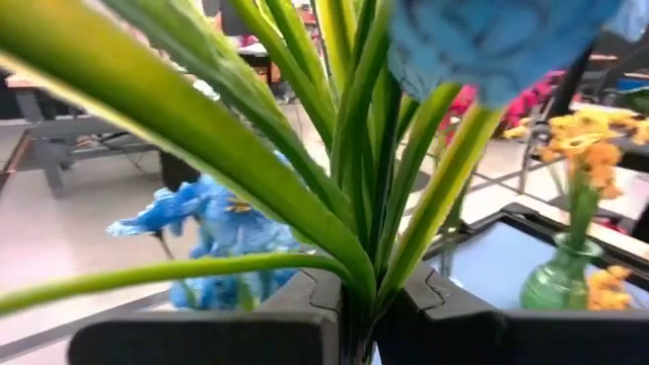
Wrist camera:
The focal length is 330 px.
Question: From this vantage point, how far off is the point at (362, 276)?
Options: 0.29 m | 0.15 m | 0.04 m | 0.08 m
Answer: 0.08 m

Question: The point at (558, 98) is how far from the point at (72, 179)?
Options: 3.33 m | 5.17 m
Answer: 3.33 m

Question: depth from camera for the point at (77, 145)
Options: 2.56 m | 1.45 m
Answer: 2.56 m

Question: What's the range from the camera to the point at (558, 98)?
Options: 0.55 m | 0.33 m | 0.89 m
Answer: 0.89 m

